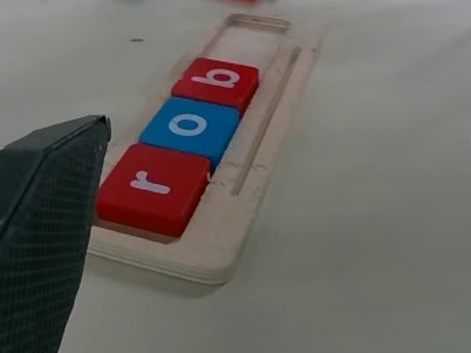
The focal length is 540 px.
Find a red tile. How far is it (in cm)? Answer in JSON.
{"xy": [217, 81], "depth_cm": 23.9}
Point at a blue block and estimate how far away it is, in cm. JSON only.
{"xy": [187, 125], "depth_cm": 21.2}
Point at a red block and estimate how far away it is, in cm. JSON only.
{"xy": [153, 190], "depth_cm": 17.9}
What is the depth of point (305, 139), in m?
0.235
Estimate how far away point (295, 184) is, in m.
0.209
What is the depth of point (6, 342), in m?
0.062
